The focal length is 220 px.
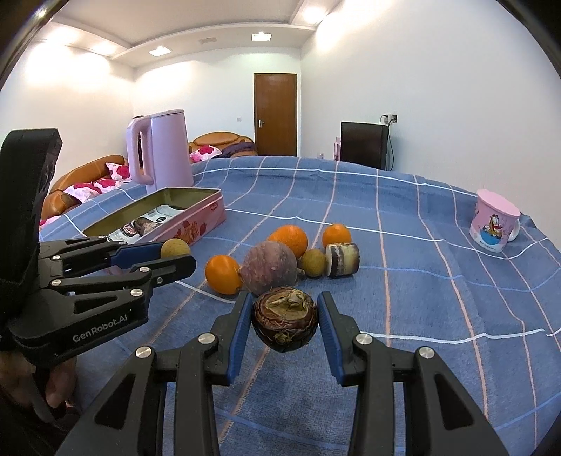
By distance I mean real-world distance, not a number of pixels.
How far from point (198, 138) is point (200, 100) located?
86.5 cm

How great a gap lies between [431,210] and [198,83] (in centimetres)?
459.0

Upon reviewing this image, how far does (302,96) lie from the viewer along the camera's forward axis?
3.553 m

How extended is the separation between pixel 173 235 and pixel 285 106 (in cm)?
447.9

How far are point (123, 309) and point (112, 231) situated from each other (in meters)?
0.286

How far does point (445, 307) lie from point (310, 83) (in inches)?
158.55

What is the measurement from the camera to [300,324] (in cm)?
10.2

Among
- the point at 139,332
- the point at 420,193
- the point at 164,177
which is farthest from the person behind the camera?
the point at 164,177

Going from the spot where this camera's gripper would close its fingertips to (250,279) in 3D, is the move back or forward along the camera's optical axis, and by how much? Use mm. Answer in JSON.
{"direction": "forward", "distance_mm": 45}

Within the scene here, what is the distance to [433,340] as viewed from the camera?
0.432 ft

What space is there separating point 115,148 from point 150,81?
1636 mm

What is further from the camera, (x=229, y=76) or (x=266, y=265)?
(x=229, y=76)

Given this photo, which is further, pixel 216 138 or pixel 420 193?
pixel 216 138

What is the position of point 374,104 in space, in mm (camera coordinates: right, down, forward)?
(834, -1244, 1540)

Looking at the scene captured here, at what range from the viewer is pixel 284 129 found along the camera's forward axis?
4011 millimetres

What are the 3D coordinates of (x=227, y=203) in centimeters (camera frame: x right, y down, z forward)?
(-10.6, -7.3, 39.9)

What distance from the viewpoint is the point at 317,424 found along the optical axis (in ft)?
0.303

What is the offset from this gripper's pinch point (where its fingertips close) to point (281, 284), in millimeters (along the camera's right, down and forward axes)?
(-2, -2, 42)

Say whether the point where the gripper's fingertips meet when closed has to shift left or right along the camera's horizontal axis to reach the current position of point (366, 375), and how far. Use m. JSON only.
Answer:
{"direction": "right", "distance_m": 0.026}

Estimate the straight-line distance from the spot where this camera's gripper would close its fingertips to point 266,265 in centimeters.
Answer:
4.5

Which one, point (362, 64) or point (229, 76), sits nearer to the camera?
point (362, 64)

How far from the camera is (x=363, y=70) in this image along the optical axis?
1521 millimetres

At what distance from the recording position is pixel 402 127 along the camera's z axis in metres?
1.276

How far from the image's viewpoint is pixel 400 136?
1.333m

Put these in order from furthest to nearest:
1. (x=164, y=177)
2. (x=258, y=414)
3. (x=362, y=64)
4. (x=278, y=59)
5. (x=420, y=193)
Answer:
(x=278, y=59) → (x=362, y=64) → (x=164, y=177) → (x=420, y=193) → (x=258, y=414)

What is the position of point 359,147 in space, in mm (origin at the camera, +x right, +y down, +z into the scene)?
(683, -841, 1713)

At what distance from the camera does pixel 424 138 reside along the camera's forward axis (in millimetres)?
1084
